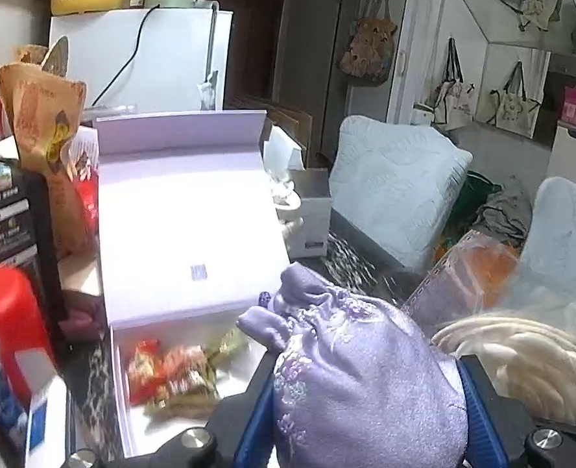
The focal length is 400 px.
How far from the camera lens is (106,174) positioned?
1.512 feet

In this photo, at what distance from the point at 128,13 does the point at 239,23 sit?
3027 mm

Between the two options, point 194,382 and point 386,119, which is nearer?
point 194,382

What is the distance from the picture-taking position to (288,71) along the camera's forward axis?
143.12 inches

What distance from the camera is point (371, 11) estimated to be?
2.196m

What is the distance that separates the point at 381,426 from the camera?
86 mm

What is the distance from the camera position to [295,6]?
342.1 centimetres

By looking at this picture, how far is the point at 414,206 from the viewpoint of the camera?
81.4 centimetres

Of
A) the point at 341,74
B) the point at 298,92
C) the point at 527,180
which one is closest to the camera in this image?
the point at 527,180

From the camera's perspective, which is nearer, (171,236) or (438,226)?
(171,236)

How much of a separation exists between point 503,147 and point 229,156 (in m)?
2.147

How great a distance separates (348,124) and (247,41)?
3086 mm

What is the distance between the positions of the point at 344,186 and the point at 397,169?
0.167m

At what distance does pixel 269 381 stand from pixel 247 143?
47.2 centimetres

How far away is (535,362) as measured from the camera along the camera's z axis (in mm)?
103

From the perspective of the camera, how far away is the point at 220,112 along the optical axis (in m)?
0.490

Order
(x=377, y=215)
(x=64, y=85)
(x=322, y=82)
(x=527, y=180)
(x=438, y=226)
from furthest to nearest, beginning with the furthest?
(x=322, y=82), (x=527, y=180), (x=377, y=215), (x=438, y=226), (x=64, y=85)

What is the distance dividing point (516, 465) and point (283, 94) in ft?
13.091

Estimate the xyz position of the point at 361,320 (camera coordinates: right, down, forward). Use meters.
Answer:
(0.020, 0.023, 0.105)

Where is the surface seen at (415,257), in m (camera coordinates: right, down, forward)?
(0.260, 0.047, 0.787)

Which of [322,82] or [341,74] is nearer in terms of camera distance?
[341,74]

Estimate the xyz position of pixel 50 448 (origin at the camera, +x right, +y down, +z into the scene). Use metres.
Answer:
(-0.171, 0.138, 0.208)

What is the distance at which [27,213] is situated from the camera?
0.352 meters
